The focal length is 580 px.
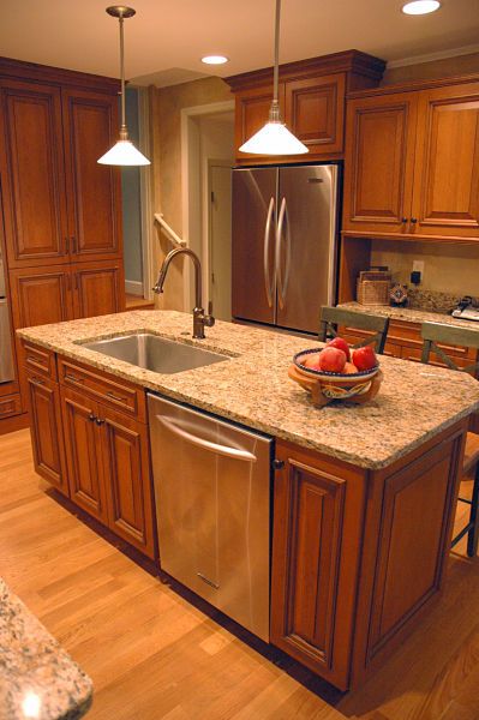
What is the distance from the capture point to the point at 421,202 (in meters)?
3.40

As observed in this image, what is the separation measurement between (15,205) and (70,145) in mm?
589

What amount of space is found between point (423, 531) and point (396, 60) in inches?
117

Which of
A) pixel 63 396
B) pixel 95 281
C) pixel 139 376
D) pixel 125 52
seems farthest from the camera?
pixel 95 281

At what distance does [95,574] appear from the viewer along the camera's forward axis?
2.48 metres

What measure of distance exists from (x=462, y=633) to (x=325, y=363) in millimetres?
1198

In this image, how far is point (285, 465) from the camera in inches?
68.2

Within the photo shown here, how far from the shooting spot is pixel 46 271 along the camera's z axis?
156 inches

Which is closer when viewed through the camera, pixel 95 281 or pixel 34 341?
pixel 34 341

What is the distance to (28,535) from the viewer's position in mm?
2764

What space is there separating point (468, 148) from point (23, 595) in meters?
3.11

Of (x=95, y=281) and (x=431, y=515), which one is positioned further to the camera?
(x=95, y=281)

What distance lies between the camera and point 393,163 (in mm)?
3473

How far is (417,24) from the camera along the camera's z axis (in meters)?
2.90

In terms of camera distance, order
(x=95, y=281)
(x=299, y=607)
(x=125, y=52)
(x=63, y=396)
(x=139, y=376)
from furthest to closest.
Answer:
(x=95, y=281)
(x=125, y=52)
(x=63, y=396)
(x=139, y=376)
(x=299, y=607)

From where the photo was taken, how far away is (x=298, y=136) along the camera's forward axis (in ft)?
12.5

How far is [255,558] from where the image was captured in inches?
75.1

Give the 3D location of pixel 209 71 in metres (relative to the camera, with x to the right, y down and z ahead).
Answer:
(-0.20, -1.95, 3.90)

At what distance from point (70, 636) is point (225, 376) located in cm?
111

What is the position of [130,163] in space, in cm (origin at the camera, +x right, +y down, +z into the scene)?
(-50, -89, 262)

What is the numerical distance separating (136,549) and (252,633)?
770 millimetres

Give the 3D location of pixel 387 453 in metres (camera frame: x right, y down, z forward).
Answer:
(0.39, 0.25, 1.52)

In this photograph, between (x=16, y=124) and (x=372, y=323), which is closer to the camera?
(x=372, y=323)
